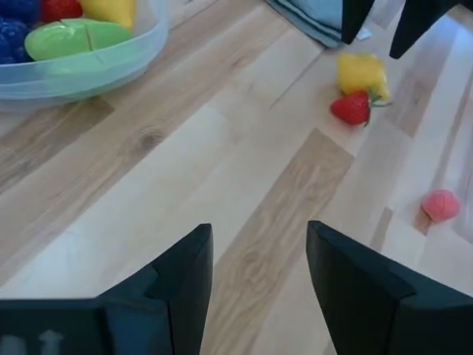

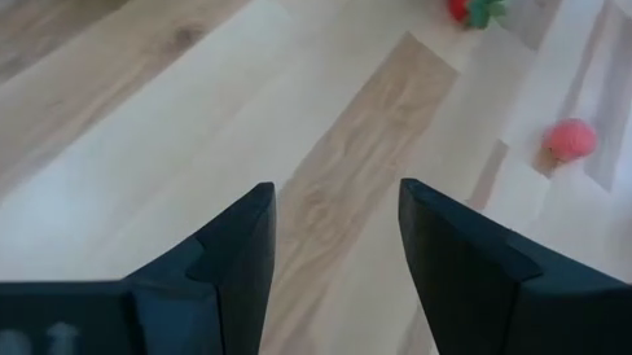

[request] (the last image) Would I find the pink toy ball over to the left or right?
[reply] right
